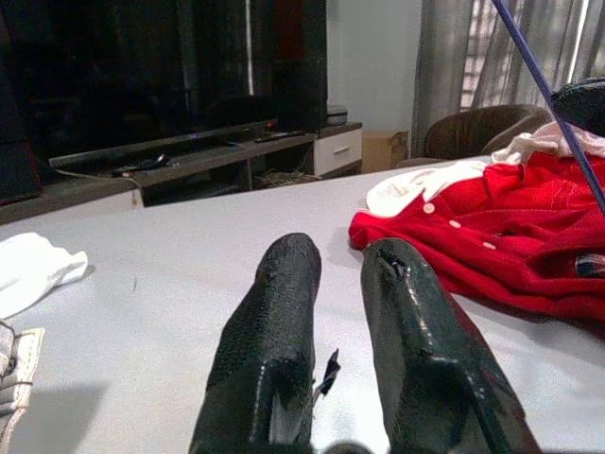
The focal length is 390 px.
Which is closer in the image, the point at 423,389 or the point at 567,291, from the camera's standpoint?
the point at 423,389

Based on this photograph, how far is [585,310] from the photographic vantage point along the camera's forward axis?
0.282 meters

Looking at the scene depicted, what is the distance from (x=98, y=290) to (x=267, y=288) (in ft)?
1.302

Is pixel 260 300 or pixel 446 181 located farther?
pixel 446 181

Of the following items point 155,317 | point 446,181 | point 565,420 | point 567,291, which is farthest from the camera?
point 446,181

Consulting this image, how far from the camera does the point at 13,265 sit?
424 millimetres

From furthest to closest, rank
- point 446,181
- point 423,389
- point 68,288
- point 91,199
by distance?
1. point 91,199
2. point 446,181
3. point 68,288
4. point 423,389

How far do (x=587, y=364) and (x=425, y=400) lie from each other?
278 mm

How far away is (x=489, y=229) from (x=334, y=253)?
0.567 ft

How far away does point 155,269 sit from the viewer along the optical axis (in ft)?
1.459

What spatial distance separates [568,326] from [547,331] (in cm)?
2.0

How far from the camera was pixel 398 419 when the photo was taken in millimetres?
67

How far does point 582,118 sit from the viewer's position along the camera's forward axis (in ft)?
0.741

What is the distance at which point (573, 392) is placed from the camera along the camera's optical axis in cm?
24.4

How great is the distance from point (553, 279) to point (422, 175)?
35.0cm

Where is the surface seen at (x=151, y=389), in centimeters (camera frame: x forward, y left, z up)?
(26.7, 10.5, -11.3)

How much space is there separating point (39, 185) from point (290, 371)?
4.230 ft

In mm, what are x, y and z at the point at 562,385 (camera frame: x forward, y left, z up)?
(249, -170, -103)

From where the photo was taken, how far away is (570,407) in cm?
23.4

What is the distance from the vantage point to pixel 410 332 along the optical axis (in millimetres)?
65

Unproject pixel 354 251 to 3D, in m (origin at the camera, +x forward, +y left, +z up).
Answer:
(0.465, -0.063, -0.029)

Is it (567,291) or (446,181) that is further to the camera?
(446,181)

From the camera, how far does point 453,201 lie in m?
0.530
